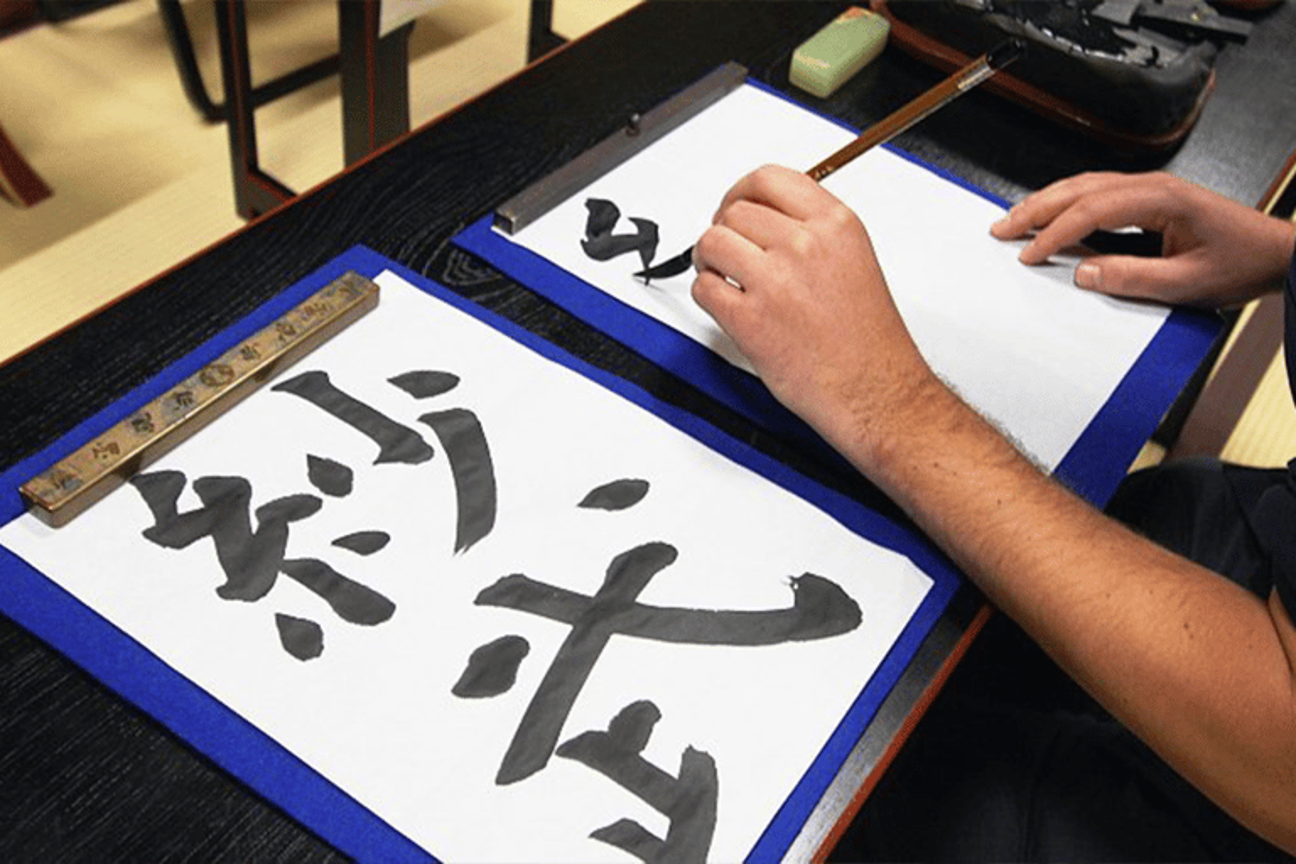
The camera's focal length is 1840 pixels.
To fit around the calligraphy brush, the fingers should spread 1 cm.
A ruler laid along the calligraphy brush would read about 24 cm.
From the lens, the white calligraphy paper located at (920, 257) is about 95 cm away.
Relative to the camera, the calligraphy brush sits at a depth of 95 cm.
